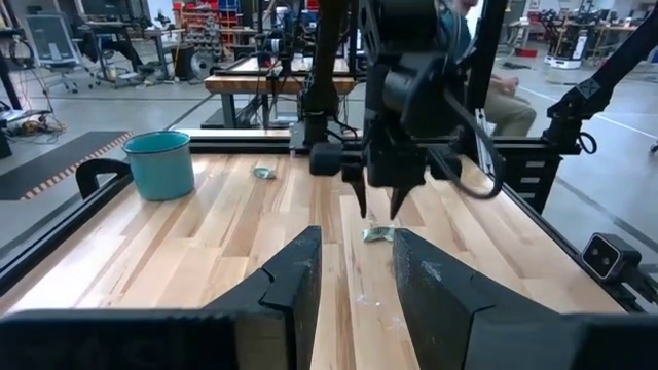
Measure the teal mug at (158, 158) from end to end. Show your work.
Real span ≈ 13.1 cm
Endpoints: (155, 131), (163, 200)
Span in pixels = √((163 - 155)² + (200 - 131)²) = 69 px
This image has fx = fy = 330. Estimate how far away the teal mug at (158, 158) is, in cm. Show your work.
Distance from the camera = focal length × real span / span in pixels = 330 × 13.1 / 69 = 62.7 cm
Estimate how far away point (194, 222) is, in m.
0.532
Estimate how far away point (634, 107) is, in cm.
416.7
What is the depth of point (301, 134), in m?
0.847
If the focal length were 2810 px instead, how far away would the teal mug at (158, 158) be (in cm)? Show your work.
Distance from the camera = focal length × real span / span in pixels = 2810 × 13.1 / 69 = 533.5 cm
